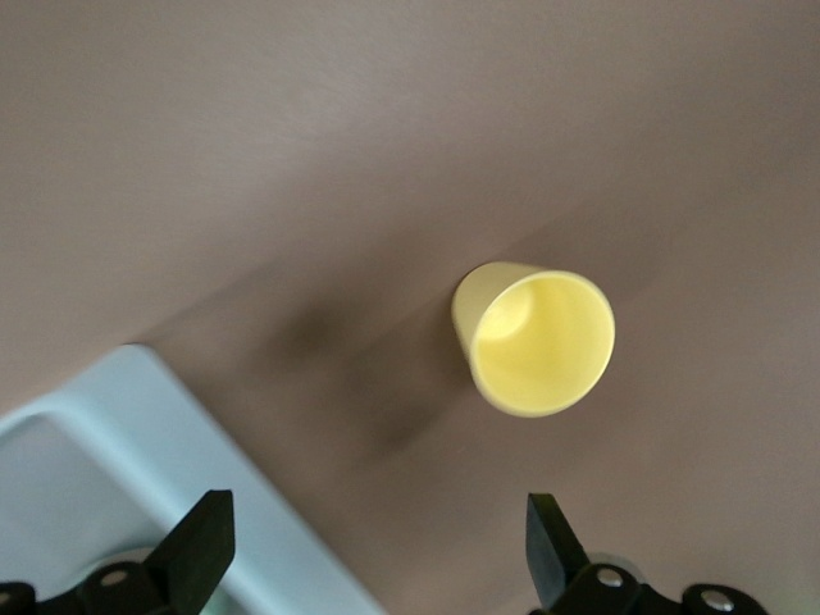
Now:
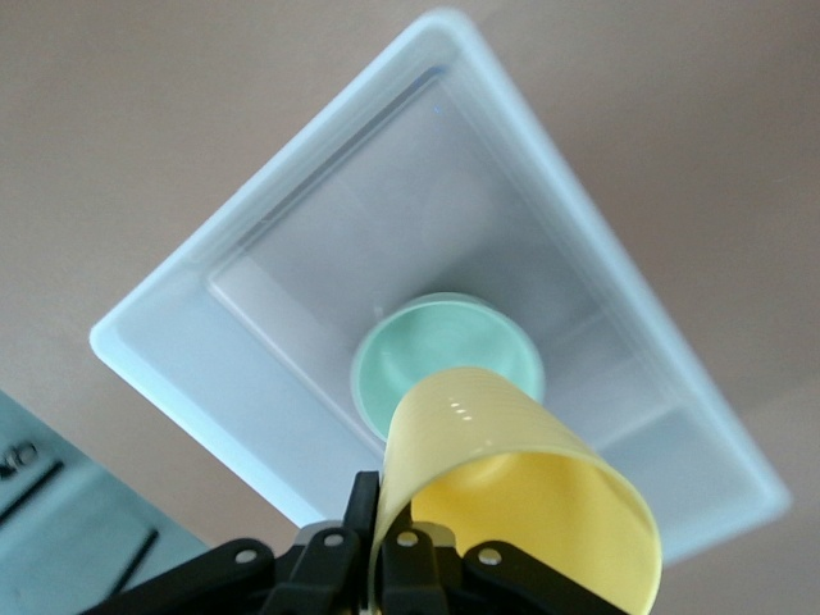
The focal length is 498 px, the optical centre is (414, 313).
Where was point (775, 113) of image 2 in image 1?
[436, 404]
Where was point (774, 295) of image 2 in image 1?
[454, 536]
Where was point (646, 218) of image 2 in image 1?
[338, 478]
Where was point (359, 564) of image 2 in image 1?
on the gripper
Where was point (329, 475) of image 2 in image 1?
out of view
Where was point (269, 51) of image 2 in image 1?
out of view
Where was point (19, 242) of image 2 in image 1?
out of view
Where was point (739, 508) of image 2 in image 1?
out of view
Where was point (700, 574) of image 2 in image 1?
out of view
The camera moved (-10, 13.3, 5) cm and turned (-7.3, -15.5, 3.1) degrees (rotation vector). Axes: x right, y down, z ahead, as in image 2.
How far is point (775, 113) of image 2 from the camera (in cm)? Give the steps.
In image 1: (436, 404)
Lens distortion: small
With the camera's turn undone = (436, 404) rotated by (7.3, 15.5, -3.1) degrees = (578, 337)
Disparity in y = 337 - 113 = 224 px
Pixels from centre = 337 - 313 = 24 px
Depth = (focal length * move down - pixels from centre * move ahead) / disparity = (498 * 13.3 - 24 * 5) / 224 = (6623.4 - 120) / 224 = 6503.4 / 224 = 29.0 cm
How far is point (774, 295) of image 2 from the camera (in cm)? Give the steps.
In image 1: (454, 536)
Lens distortion: small
With the camera's turn undone = (454, 536) rotated by (7.3, 15.5, -3.1) degrees = (602, 468)
Disparity in y = 468 - 295 = 173 px
Pixels from centre = 468 - 313 = 155 px
Depth = (focal length * move down - pixels from centre * move ahead) / disparity = (498 * 13.3 - 155 * 5) / 173 = (6623.4 - 775) / 173 = 5848.4 / 173 = 33.8 cm
